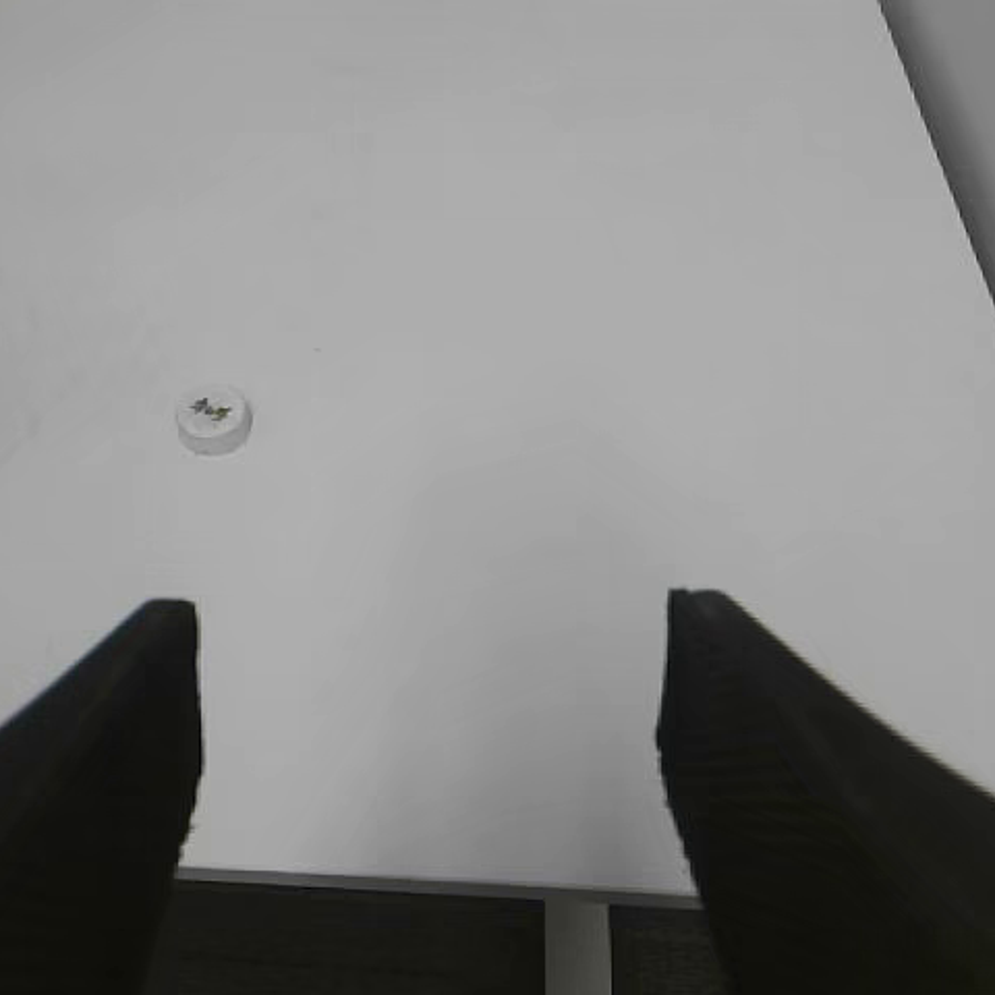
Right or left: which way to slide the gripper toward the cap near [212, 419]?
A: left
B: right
A
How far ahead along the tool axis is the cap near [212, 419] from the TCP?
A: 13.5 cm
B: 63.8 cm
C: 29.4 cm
C
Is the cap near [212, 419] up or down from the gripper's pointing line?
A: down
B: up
A
